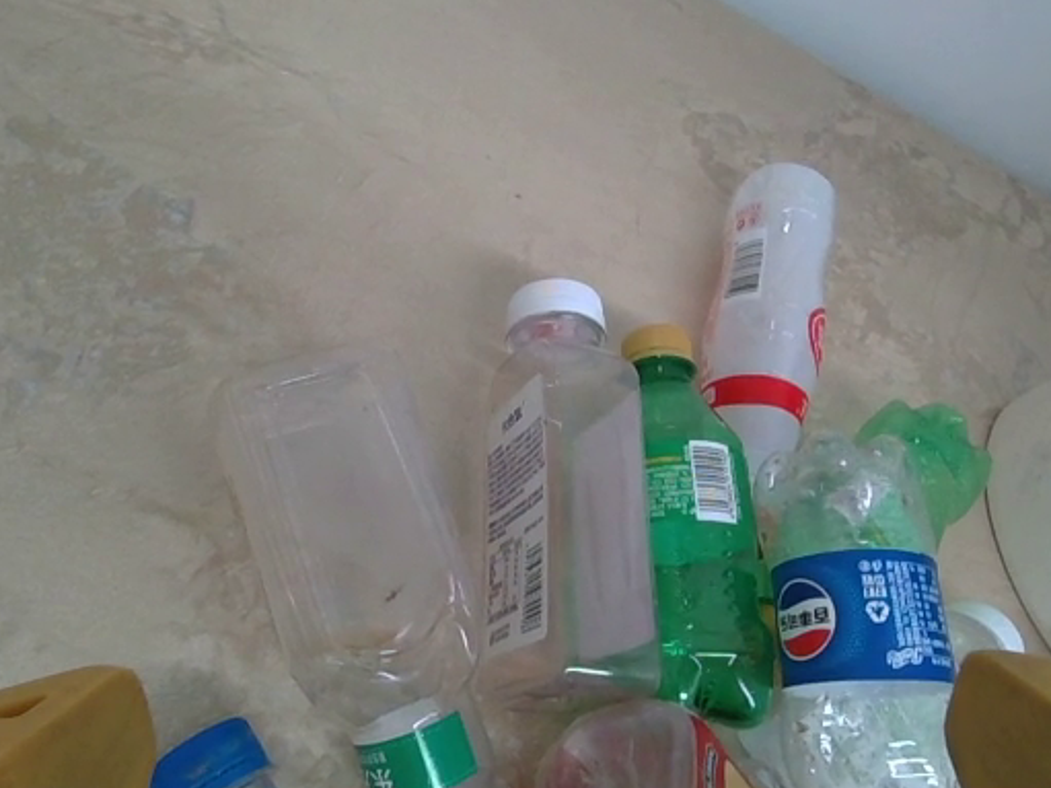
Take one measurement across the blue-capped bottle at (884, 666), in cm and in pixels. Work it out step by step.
Physical size: about 5.2 cm
Edge pixels: (782, 678), (950, 660)
Size in the image = sqrt((950 - 782)^2 + (678 - 660)^2) = 169 px
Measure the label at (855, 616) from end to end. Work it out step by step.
Physical size: about 5.2 cm
Edge pixels: (779, 619), (943, 614)
Size in the image = sqrt((943 - 779)^2 + (619 - 614)^2) = 164 px
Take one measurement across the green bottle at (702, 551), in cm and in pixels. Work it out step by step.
Physical size: about 15.7 cm
Edge pixels: (679, 329), (721, 721)
Size in the image = sqrt((721 - 679)^2 + (721 - 329)^2) = 394 px
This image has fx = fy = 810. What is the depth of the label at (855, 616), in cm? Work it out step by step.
Distance from the camera = focal length * physical size / size in the image = 810 * 5.2 / 164 = 25.7 cm
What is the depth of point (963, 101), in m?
0.625
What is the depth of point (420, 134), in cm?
38.8
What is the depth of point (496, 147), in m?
0.408
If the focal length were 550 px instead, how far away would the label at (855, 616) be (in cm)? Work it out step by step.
Distance from the camera = focal length * physical size / size in the image = 550 * 5.2 / 164 = 17.4 cm
